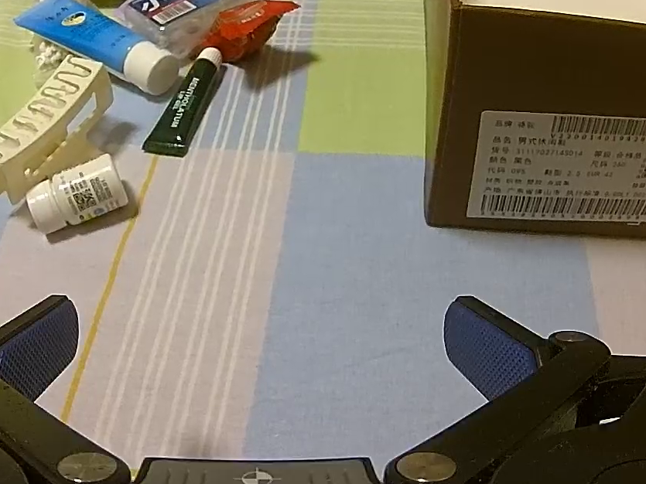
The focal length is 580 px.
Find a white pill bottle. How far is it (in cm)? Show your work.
Position in the image: (78, 200)
Edges: (64, 170), (85, 222)
Apparent size = √((85 − 64)² + (222 − 170)²) = 56 px
Physical size ≈ 2.8 cm
Depth = focal length × physical size ÷ apparent size = 580 × 2.8 ÷ 56 = 29.0 cm
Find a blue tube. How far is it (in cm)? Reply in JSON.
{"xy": [96, 42], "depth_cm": 35.6}
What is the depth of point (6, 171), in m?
0.27
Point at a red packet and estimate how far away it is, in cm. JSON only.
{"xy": [251, 22], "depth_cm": 33.2}
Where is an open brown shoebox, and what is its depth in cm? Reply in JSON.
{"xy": [606, 107], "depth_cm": 19.0}
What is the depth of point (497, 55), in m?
0.19
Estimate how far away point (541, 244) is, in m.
0.25
